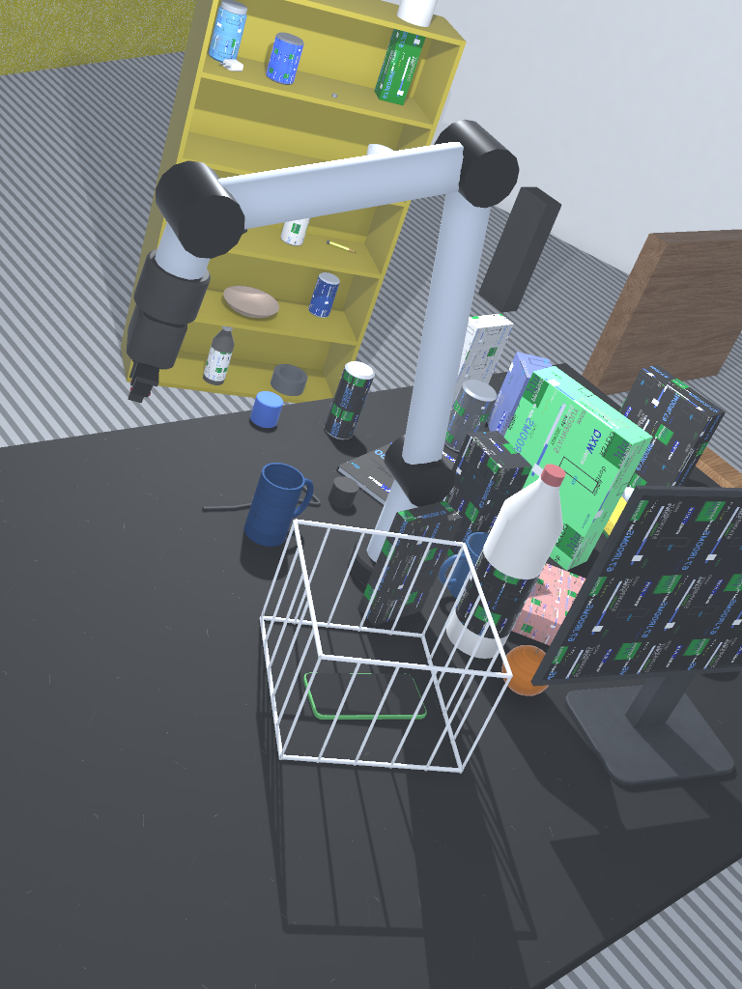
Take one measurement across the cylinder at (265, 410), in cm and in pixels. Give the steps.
Real size ≈ 6.1 cm
Opposite edges: (261, 426), (271, 392)
Size in pixels = √((271 − 261)² + (426 − 392)²) = 35 px
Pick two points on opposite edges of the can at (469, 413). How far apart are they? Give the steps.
Real size ≈ 13.3 cm
Opposite edges: (454, 450), (483, 382)
Size in pixels = √((483 − 454)² + (450 − 382)²) = 74 px
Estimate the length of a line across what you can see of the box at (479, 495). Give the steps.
Real size ≈ 17.6 cm
Opposite edges: (460, 541), (504, 438)
Size in pixels = √((504 − 460)² + (541 − 438)²) = 112 px
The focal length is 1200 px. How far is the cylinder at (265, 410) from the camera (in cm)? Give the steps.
Depth = focal length × real size ÷ size in pixels = 1200 × 6.1 ÷ 35 = 209.1 cm
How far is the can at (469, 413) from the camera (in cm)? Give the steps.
Depth = focal length × real size ÷ size in pixels = 1200 × 13.3 ÷ 74 = 215.7 cm
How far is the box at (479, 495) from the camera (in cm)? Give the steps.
Depth = focal length × real size ÷ size in pixels = 1200 × 17.6 ÷ 112 = 188.6 cm
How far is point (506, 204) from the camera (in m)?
5.612
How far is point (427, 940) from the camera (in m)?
1.323
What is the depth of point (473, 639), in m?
1.720
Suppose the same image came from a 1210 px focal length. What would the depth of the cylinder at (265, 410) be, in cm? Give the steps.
Depth = focal length × real size ÷ size in pixels = 1210 × 6.1 ÷ 35 = 210.9 cm
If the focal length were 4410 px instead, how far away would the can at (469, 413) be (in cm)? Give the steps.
Depth = focal length × real size ÷ size in pixels = 4410 × 13.3 ÷ 74 = 792.6 cm
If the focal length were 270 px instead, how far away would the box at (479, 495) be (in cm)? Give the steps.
Depth = focal length × real size ÷ size in pixels = 270 × 17.6 ÷ 112 = 42.4 cm
